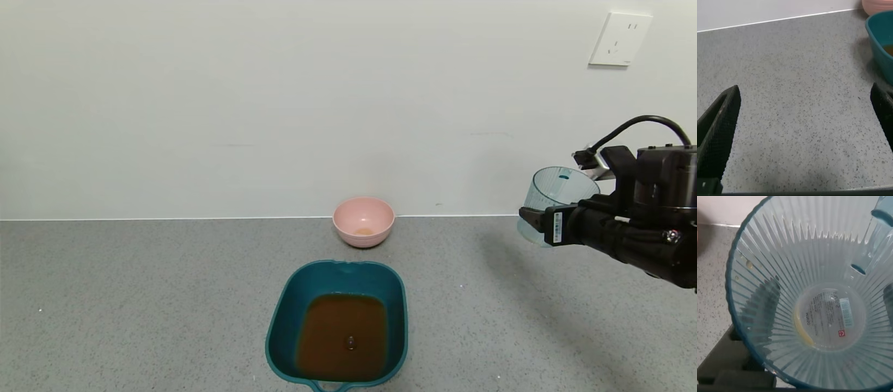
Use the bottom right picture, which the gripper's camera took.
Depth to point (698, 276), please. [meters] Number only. 0.37
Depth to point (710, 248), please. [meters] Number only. 0.39
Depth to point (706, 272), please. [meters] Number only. 0.37
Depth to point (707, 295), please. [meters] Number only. 0.35
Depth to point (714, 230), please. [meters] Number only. 0.41
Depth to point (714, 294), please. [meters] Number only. 0.35
